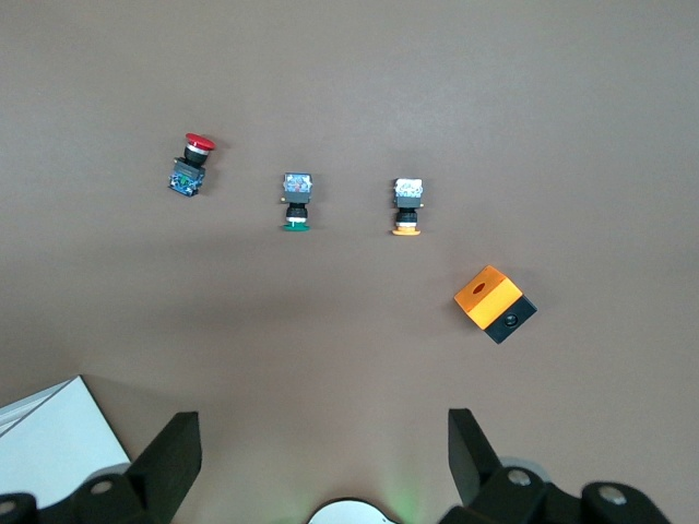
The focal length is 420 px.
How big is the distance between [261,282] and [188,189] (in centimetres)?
16.3

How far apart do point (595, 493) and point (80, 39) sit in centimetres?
69.6

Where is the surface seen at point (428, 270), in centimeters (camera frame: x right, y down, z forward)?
(11.2, 0.9, 61.8)

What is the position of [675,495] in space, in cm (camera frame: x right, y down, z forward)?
(54.7, 39.2, 71.0)

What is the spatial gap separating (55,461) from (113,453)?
0.11 m

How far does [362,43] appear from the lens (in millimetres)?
545

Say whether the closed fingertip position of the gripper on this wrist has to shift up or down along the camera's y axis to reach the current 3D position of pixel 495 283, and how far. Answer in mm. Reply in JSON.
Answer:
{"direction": "up", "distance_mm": 34}

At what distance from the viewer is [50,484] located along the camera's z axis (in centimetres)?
53.0

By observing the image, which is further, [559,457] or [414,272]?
[559,457]

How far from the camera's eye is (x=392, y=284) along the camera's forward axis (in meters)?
0.62

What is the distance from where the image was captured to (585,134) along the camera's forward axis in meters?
0.57

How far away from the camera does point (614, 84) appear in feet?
1.83

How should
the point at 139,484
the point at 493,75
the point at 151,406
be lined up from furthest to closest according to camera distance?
the point at 151,406
the point at 493,75
the point at 139,484

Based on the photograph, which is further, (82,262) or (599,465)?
(599,465)

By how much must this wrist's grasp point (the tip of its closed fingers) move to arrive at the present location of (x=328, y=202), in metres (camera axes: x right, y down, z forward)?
(-0.023, -0.146, 0.430)

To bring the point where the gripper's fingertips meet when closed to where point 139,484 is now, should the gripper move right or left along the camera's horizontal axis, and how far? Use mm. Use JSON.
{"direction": "left", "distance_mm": 47}

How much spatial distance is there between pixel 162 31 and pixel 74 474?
1.976 feet

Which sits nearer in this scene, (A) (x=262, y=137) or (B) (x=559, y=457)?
(A) (x=262, y=137)

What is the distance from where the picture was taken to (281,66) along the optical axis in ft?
1.81

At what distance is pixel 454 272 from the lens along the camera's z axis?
618mm

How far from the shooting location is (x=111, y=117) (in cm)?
56.5

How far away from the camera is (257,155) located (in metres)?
0.58

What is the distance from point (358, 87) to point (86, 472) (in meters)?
0.65

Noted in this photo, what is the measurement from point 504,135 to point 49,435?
729mm

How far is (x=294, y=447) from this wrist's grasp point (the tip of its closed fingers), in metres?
0.58

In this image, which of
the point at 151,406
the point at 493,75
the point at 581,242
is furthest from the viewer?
the point at 151,406

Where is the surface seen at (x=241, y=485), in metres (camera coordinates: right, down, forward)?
(-0.184, 0.370, 0.700)
